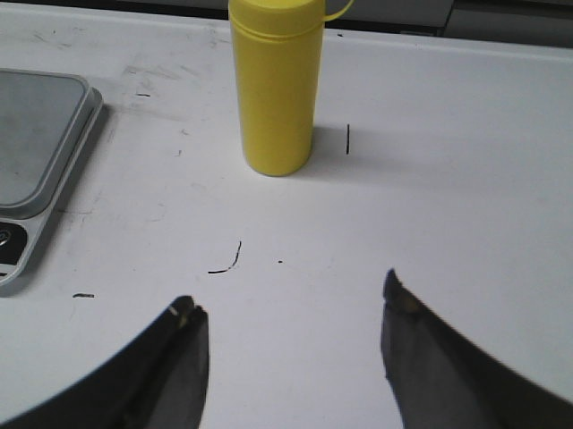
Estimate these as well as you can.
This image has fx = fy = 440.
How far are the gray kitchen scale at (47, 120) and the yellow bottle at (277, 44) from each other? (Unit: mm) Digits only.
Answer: 221
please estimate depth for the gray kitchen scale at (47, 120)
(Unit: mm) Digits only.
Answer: 374
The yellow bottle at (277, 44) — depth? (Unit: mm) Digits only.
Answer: 273
